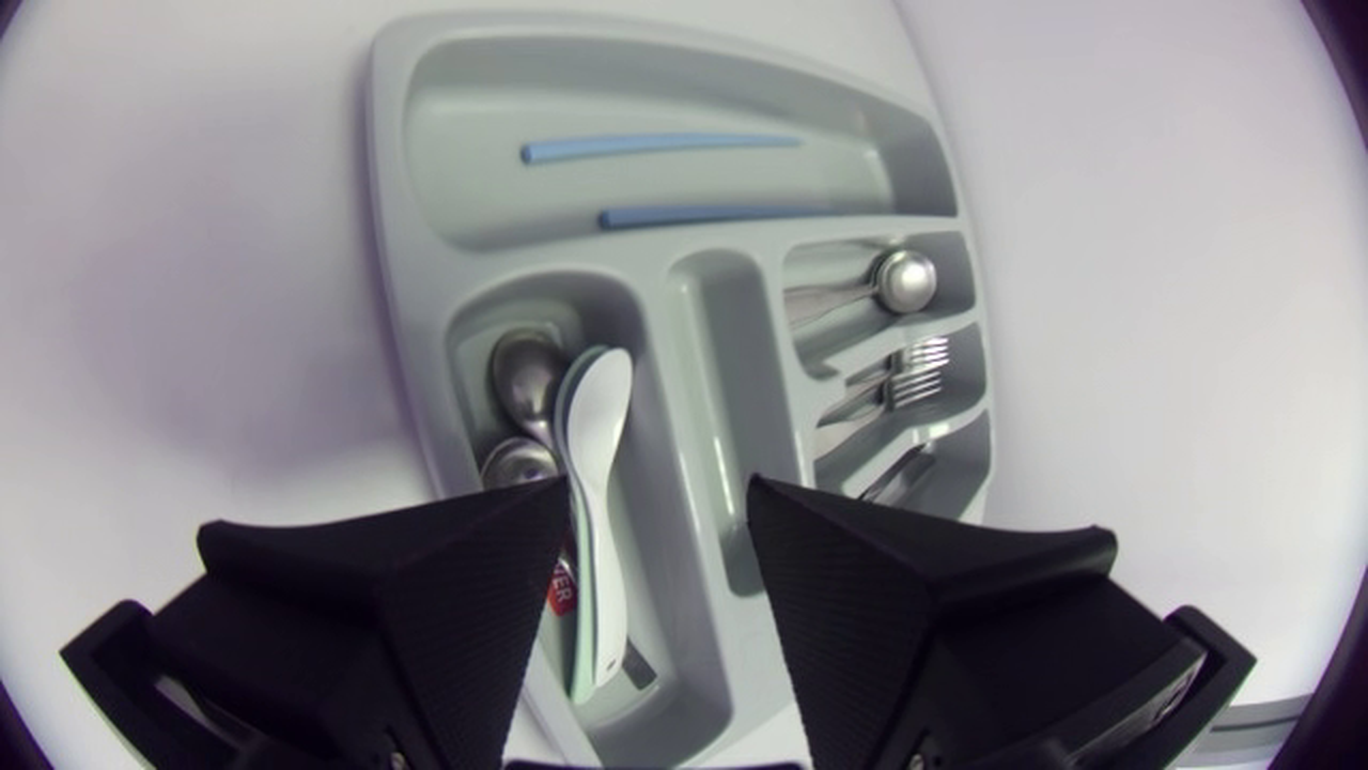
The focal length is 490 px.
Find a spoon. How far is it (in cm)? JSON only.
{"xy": [524, 360], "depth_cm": 14.9}
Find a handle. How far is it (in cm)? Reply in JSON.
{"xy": [809, 300], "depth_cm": 25.7}
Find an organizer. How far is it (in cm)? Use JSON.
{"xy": [496, 82], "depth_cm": 14.5}
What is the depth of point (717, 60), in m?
0.173
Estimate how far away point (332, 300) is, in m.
0.123
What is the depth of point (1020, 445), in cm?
50.8
